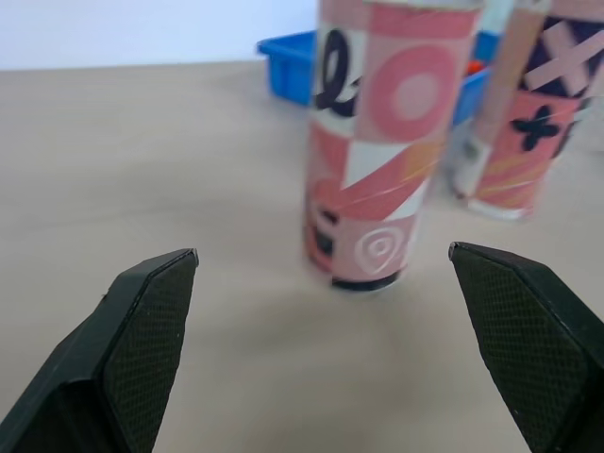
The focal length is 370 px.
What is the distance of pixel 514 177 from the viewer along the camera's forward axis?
26.2cm

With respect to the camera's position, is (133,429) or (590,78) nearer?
(133,429)

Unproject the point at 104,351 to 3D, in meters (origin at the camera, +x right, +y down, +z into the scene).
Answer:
(-0.032, 0.020, 0.058)

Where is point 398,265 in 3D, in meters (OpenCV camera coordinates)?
(0.050, 0.021, 0.199)

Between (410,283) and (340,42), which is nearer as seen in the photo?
(340,42)

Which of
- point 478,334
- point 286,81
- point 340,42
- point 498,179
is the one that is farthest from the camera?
point 286,81

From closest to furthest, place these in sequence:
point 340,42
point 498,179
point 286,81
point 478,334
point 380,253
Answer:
point 478,334, point 340,42, point 380,253, point 498,179, point 286,81

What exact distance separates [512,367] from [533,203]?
24.1cm

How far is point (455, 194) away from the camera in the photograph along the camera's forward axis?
0.970 feet

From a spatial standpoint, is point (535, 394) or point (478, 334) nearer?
point (535, 394)

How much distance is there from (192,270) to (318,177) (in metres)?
0.09

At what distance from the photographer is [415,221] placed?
0.19m

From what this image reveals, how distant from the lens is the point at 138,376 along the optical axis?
0.07m

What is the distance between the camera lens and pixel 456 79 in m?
0.14

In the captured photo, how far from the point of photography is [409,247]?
0.20m

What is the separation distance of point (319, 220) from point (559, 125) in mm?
174

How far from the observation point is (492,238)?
0.824 feet

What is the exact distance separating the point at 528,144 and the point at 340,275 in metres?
0.16

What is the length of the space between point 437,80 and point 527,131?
0.470 ft

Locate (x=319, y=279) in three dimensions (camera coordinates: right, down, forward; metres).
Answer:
(0.008, 0.029, 0.203)

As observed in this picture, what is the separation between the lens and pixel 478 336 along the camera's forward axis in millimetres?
91

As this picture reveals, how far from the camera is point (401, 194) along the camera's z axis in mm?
168

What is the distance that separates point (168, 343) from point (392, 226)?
4.84 inches
